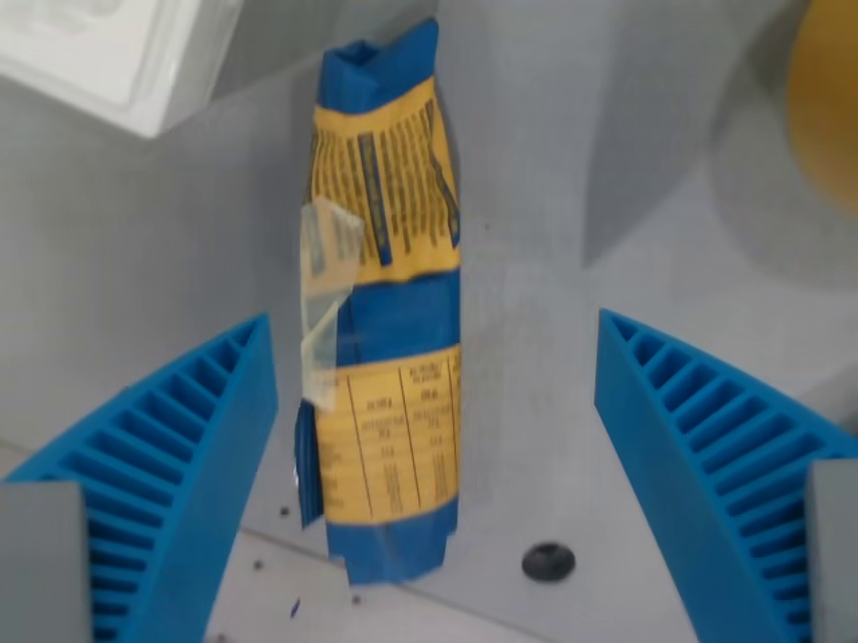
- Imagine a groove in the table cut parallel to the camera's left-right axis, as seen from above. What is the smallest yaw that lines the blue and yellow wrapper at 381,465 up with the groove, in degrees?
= 89
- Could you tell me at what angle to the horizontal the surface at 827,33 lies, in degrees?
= 86
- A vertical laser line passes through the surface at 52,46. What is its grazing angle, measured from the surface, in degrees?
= 74
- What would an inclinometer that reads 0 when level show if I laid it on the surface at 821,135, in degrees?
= 89
